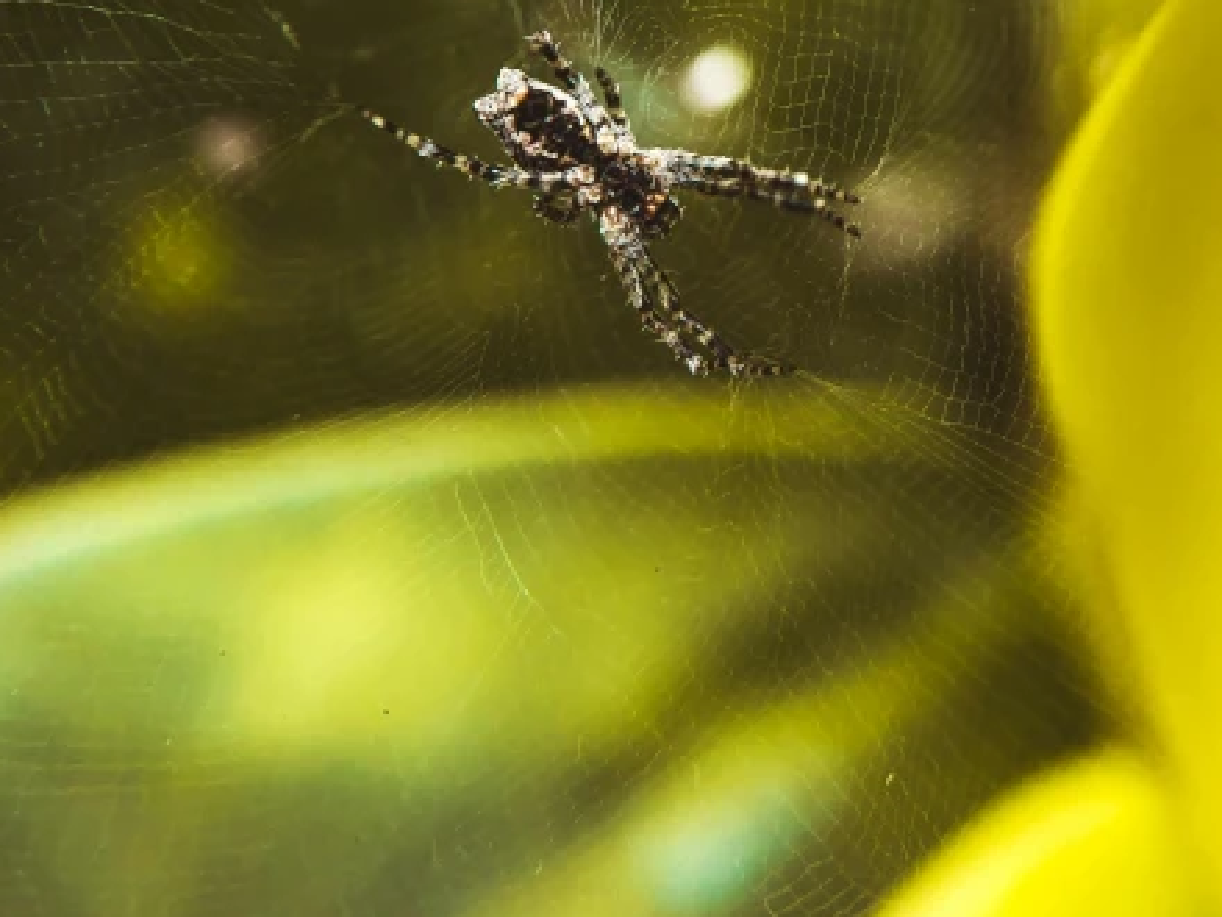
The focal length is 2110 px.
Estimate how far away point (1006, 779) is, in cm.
8.0
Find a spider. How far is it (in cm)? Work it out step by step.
Location: (620, 187)
Edges: (359, 109), (792, 365)
Span in pixels = √((792 − 359)² + (365 − 109)²) = 503 px
Actual span ≈ 1.9 cm
Distance = focal length × actual span ÷ span in pixels = 2110 × 1.9 ÷ 503 = 8.0 cm
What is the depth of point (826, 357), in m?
0.08
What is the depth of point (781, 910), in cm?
7.9
